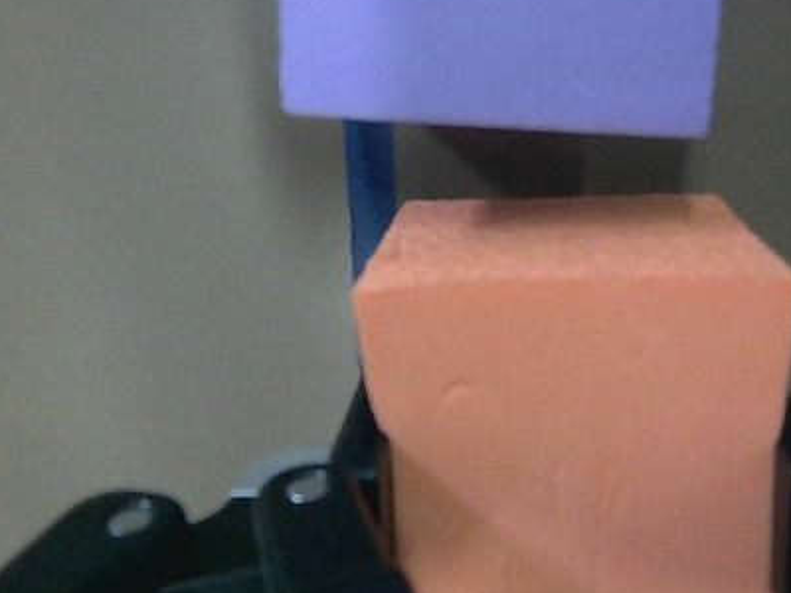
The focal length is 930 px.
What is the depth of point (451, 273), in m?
0.120
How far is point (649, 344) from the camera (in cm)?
11.8
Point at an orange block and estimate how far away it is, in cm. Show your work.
Location: (578, 358)
Endpoints: (380, 423), (780, 423)
Size in the image = 780 − 380 = 400 px
Physical size ≈ 5.3 cm
Depth = focal length × physical size / size in the image = 930 × 5.3 / 400 = 12.3 cm
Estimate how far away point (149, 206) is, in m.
0.198
